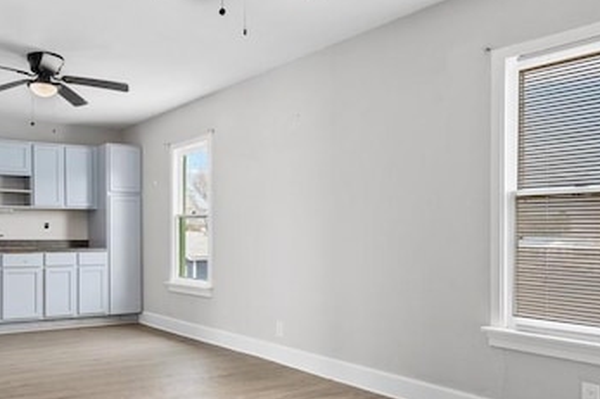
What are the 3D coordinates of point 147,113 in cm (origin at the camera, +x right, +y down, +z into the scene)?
(-189, -107, 723)

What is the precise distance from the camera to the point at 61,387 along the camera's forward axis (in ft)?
13.8

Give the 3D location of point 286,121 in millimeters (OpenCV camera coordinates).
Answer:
(-143, -688, 5396)

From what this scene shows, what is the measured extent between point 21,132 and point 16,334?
2.69m

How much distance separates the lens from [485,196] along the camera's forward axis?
3.87 metres

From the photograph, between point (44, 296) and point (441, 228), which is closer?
point (441, 228)

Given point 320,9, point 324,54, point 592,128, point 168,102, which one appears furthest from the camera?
point 168,102

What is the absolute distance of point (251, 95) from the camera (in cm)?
582

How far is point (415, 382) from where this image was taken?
163 inches

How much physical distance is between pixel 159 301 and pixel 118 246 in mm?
948

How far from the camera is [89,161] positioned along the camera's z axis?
7.62 m

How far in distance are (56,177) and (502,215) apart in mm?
5588

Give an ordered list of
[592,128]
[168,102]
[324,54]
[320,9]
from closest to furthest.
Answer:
[592,128]
[320,9]
[324,54]
[168,102]

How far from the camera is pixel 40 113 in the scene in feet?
23.1

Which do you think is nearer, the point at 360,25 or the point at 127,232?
the point at 360,25

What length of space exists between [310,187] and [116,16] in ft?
6.81

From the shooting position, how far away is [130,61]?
5.10 meters

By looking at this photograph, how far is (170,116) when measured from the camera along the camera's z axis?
712 cm

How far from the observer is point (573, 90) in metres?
3.60

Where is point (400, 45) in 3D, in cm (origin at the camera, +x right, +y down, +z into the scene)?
(68, -108, 445)

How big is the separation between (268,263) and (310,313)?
2.37ft

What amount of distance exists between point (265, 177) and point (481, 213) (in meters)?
2.26

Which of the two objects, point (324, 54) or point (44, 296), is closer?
point (324, 54)
